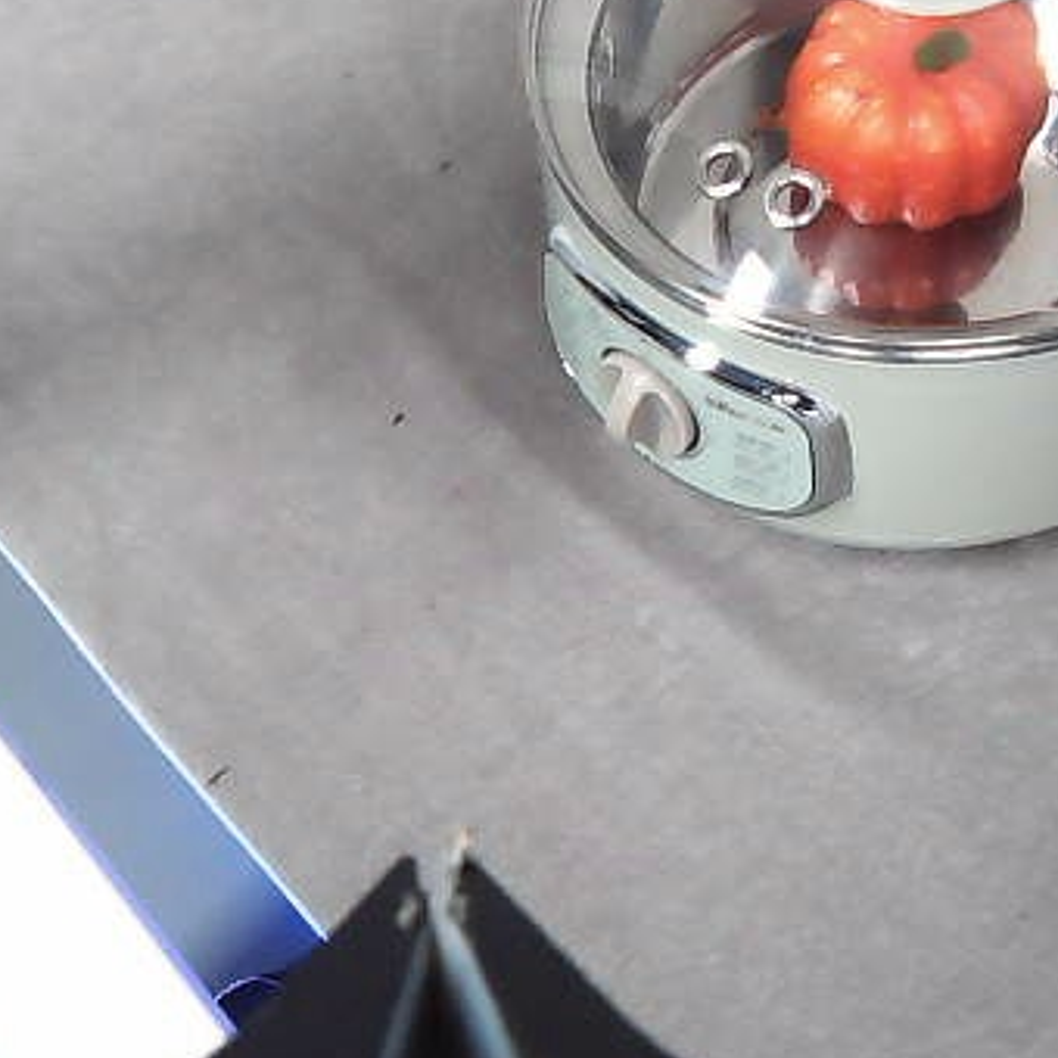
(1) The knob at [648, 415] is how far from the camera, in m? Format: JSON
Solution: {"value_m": 0.437}
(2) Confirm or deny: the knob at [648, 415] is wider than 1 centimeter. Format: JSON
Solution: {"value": true}
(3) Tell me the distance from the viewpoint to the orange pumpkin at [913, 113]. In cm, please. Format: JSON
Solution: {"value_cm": 43.9}
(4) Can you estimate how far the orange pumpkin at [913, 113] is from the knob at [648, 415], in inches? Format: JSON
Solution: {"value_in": 4.9}
